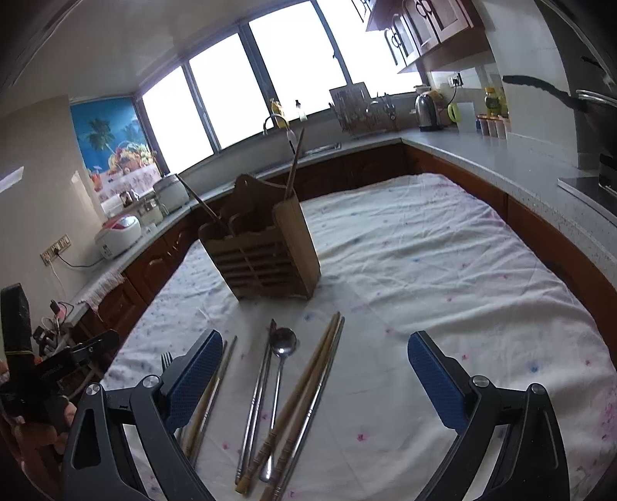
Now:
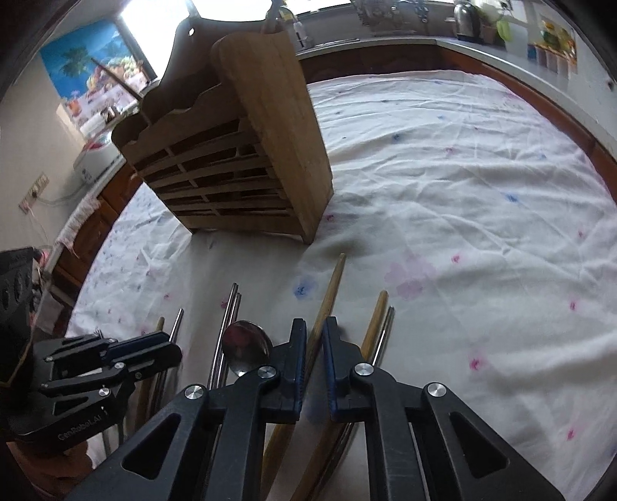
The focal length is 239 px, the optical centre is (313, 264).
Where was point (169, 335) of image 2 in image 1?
[228, 349]
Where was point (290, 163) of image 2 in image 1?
[300, 260]
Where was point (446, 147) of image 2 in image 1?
[383, 241]
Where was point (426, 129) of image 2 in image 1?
[374, 232]
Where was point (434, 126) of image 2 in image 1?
[379, 229]
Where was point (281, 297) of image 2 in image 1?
[298, 321]
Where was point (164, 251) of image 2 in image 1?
[220, 309]
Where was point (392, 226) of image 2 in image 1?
[349, 286]
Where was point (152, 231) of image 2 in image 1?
[205, 299]
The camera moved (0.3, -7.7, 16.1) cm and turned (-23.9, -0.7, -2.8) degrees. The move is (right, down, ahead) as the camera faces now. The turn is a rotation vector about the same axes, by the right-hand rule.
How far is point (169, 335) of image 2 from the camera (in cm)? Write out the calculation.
Same point in image 1: (228, 349)
Lens distortion: too large to triangulate
Estimated depth: about 15.1 cm
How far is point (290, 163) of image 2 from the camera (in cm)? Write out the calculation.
Same point in image 1: (300, 260)
Lens distortion: too large to triangulate
Estimated depth: about 12.4 cm
